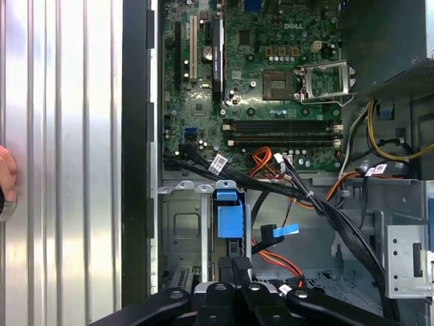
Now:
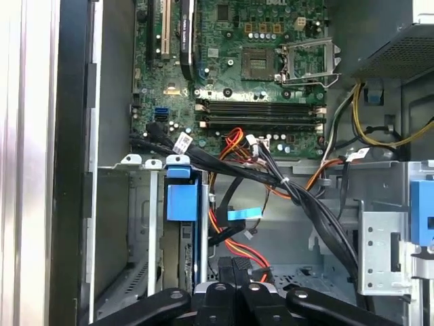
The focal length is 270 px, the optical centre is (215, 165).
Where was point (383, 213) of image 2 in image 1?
[405, 226]
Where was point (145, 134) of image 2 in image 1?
[177, 153]
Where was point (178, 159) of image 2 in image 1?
[225, 184]
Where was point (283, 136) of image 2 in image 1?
[303, 152]
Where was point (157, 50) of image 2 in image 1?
[185, 74]
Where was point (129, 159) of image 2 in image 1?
[182, 185]
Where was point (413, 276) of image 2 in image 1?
[433, 281]
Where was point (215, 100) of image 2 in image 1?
[240, 119]
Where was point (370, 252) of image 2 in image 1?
[395, 260]
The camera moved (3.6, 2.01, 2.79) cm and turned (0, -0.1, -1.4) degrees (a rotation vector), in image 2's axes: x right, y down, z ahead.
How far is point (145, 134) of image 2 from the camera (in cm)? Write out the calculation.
Match in image 1: (177, 153)
Lens distortion: small
Corrected for the turn = (177, 153) rotated by (0, 0.1, 1.4) degrees = (178, 152)
Disparity in x = 178 - 145 = 33 px
Pixels from centre = 178 - 215 = -37 px
Depth = (focal length * move right - pixels from centre * move ahead) / disparity = (270 * 3.6 - (-37) * 2.79) / 33 = (972 - (-103.23)) / 33 = 1075.23 / 33 = 32.6 cm
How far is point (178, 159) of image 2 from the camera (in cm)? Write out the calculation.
Match in image 1: (225, 184)
Lens distortion: small
Corrected for the turn = (225, 184) rotated by (0, 0.1, 1.4) degrees = (225, 184)
Disparity in x = 225 - 178 = 47 px
Pixels from centre = 225 - 215 = 10 px
Depth = (focal length * move right - pixels from centre * move ahead) / disparity = (270 * 3.6 - 10 * 2.79) / 47 = (972 - 27.9) / 47 = 944.1 / 47 = 20.1 cm
